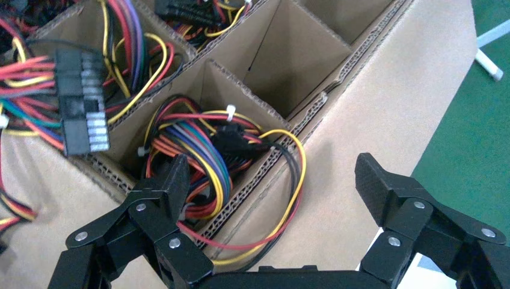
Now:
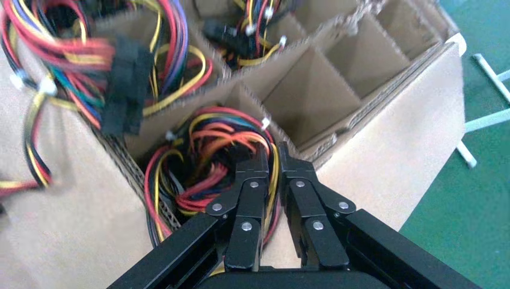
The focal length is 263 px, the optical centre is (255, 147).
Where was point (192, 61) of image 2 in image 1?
[153, 48]
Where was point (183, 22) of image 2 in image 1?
[129, 7]
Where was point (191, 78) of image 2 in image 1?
[157, 67]
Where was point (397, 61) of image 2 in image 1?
out of view
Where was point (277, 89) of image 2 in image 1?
[260, 51]
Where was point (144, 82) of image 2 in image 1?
[97, 90]
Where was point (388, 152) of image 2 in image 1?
[388, 97]
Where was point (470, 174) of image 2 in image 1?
[497, 87]
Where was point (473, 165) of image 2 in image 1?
[499, 77]
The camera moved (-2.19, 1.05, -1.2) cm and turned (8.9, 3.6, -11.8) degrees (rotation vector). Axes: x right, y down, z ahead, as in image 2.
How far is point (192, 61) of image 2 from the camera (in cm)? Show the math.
Same point in image 1: (153, 48)
Lens distortion: small
Corrected for the turn = (153, 48) rotated by (-8.9, -3.6, 11.8) degrees = (157, 71)
Disparity in x = 157 - 192 = -35 px
Pixels from centre = 157 - 255 = -98 px
Depth = (focal length × move right - pixels from centre × move ahead) / disparity = (263 × (-2.19) - (-98) × (-1.2)) / (-35) = (-575.97 - 117.6) / (-35) = -693.57 / (-35) = 19.8 cm
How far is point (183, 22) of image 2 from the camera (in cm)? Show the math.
Same point in image 1: (129, 7)
Lens distortion: small
Corrected for the turn = (129, 7) rotated by (-8.9, -3.6, 11.8) degrees = (145, 30)
Disparity in x = 145 - 183 = -38 px
Pixels from centre = 145 - 255 = -110 px
Depth = (focal length × move right - pixels from centre × move ahead) / disparity = (263 × (-2.19) - (-110) × (-1.2)) / (-38) = (-575.97 - 132) / (-38) = -707.97 / (-38) = 18.6 cm
